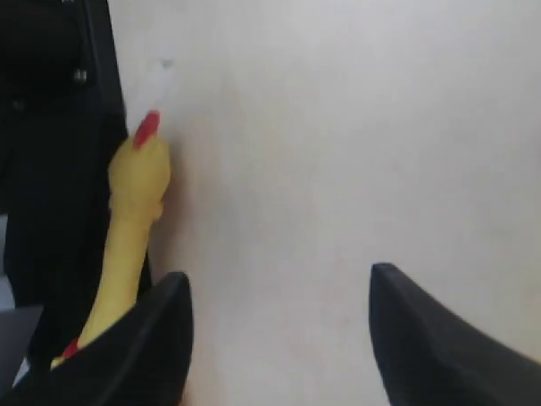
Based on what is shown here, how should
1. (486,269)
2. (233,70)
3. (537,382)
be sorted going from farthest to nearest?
(233,70)
(486,269)
(537,382)

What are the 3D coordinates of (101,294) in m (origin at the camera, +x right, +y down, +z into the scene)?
(-0.102, 0.055, 0.273)

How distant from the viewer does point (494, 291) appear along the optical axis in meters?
0.22

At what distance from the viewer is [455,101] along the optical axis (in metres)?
0.24

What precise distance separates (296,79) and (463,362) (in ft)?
0.76

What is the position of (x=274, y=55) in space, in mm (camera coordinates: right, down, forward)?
(3, -98, 287)

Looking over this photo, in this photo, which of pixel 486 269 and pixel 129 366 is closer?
pixel 129 366

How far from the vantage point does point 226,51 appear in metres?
0.30

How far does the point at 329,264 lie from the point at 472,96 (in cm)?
12.1

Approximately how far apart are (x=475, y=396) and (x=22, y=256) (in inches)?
15.08

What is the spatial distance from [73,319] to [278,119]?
21.5cm

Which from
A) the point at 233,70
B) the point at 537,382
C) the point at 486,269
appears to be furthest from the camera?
the point at 233,70

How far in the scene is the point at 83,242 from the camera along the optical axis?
0.34 metres

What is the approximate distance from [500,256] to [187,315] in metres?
0.18

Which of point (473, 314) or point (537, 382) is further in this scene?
point (473, 314)

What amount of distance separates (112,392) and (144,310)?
1.15 inches

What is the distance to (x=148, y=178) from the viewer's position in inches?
10.66

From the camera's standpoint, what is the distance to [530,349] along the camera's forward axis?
0.21 metres

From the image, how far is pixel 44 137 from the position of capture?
36.0 centimetres

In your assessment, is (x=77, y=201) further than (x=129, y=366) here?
Yes

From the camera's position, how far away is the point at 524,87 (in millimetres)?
223

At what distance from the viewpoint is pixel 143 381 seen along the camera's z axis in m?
0.07

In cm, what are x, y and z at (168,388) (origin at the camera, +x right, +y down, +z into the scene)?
(-1.8, 3.3, 8.2)
